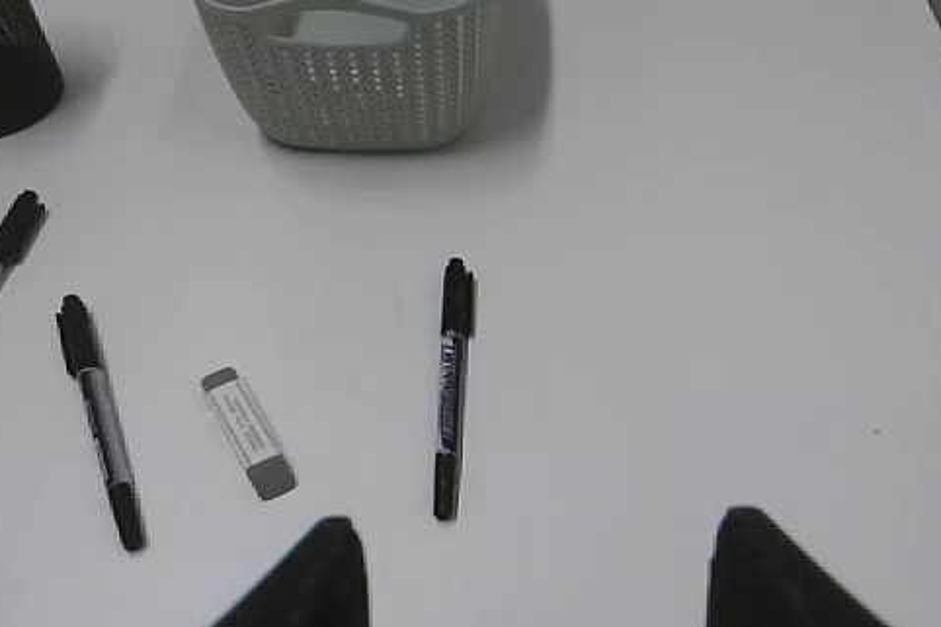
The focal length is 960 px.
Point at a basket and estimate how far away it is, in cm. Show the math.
Pixel: (354, 49)
Edge pixels: (215, 53), (485, 53)
Size in pixels = 485 − 215 = 270 px
Actual size ≈ 12.9 cm
Distance = focal length × actual size / size in pixels = 960 × 12.9 / 270 = 45.9 cm
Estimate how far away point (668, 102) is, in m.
0.545
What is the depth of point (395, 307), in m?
0.447
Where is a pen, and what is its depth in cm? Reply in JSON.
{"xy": [450, 387], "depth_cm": 40.8}
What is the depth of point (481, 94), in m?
0.505
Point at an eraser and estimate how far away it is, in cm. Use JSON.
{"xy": [246, 432], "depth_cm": 38.8}
